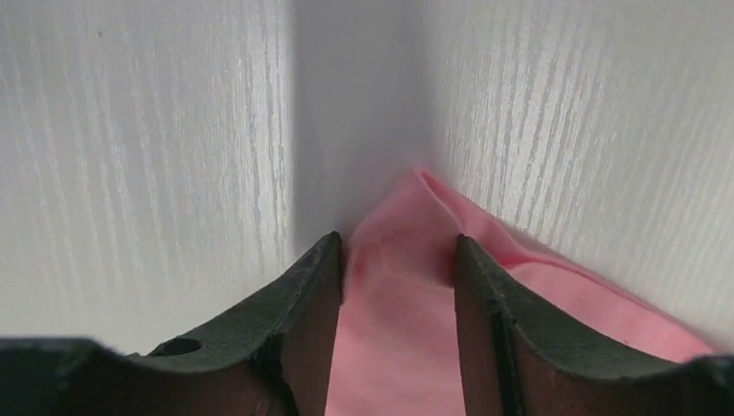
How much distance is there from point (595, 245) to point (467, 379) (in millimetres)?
63

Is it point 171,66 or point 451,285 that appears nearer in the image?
point 171,66

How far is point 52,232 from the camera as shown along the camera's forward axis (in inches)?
6.12

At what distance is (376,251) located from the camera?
0.151 meters

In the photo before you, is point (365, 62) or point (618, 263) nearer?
point (365, 62)

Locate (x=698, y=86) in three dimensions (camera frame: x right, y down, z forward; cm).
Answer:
(8.7, -3.2, 12.9)

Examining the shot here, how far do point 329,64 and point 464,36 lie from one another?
3.5cm

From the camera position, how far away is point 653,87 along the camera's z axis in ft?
0.426

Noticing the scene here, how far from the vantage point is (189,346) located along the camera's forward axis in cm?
7.4

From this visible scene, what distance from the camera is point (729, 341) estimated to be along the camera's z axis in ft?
0.545

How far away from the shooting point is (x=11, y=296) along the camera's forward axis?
166 mm

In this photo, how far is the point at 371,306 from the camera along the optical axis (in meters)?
0.159

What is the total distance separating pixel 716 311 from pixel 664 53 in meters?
0.089

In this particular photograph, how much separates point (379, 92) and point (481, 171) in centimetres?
3.6

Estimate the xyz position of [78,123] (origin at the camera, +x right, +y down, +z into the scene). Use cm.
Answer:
(-7.5, -2.2, 14.0)

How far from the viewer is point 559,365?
60 mm

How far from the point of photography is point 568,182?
0.468 ft

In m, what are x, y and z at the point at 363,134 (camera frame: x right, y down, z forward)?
(-0.001, -0.020, 0.139)

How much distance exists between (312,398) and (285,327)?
0.022 metres

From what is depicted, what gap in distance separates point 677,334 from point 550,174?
0.074 meters

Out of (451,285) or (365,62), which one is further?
(451,285)
